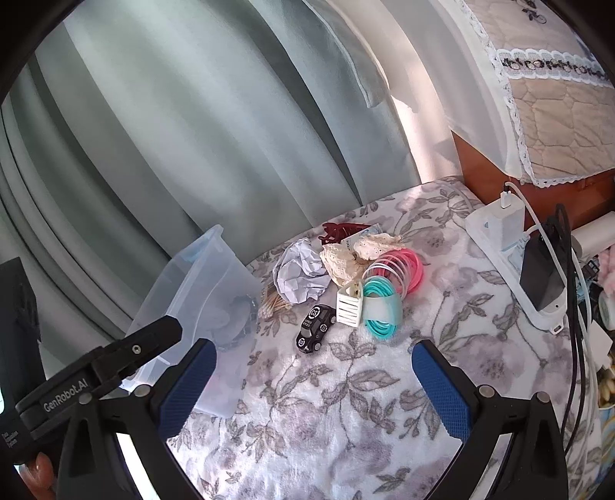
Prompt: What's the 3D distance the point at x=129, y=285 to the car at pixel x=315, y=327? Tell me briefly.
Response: Around 44.2 cm.

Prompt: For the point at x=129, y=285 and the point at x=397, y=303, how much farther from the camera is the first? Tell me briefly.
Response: Roughly 18.8 cm farther from the camera.

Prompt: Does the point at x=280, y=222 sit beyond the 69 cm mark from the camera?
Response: No.

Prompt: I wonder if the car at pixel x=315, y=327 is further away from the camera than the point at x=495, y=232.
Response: Yes.

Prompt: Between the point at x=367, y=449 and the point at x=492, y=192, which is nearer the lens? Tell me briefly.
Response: Going with the point at x=367, y=449.

